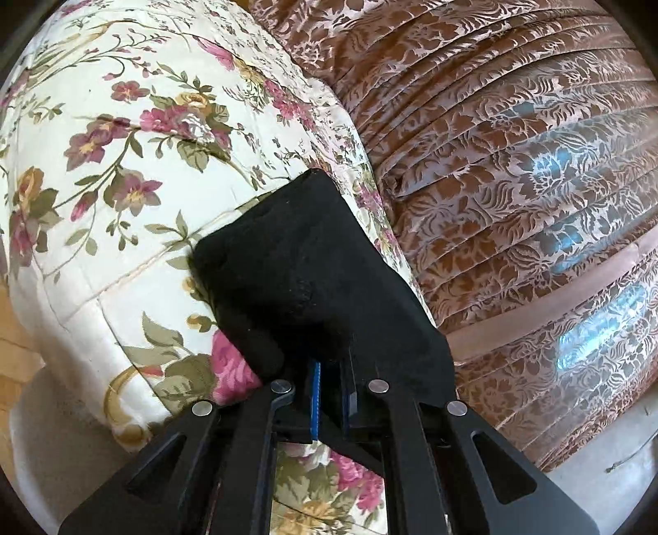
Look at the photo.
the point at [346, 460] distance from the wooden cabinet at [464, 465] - Not in view
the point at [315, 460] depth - 0.106 m
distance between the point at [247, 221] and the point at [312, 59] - 0.566 m
